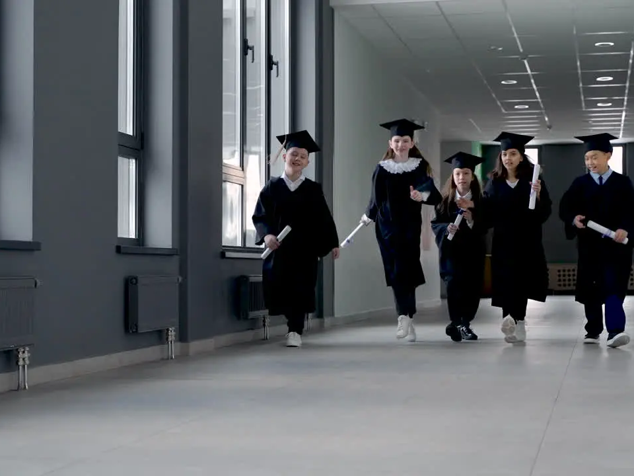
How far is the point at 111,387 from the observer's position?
457 cm

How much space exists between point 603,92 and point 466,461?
41.0 feet

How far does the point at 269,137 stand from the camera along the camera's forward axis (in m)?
8.78

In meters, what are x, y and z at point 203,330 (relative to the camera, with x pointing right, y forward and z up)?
(-0.73, 6.63, -0.60)

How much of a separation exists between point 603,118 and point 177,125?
12165 millimetres

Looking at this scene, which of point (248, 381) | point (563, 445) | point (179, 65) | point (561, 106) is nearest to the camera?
point (563, 445)

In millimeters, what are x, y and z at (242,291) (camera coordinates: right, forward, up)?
(-528, 7287, -383)

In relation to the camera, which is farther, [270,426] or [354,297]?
[354,297]

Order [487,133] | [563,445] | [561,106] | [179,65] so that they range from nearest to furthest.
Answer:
[563,445] < [179,65] < [561,106] < [487,133]

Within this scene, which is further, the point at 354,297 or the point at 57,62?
the point at 354,297

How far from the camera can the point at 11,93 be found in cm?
473

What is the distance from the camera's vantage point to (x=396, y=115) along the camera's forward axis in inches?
514

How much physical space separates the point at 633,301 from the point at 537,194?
10158 mm

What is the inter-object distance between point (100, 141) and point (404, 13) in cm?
531

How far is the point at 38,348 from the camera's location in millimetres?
4727

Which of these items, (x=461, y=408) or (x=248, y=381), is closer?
(x=461, y=408)

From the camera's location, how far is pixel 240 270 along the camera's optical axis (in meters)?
7.40

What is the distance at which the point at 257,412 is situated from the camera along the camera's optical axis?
3733 millimetres

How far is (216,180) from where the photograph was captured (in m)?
6.96

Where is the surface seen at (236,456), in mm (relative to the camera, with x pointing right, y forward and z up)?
(-223, 2850, -607)

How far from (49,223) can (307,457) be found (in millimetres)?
2461

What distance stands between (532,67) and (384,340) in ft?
20.1

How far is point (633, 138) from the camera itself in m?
19.9
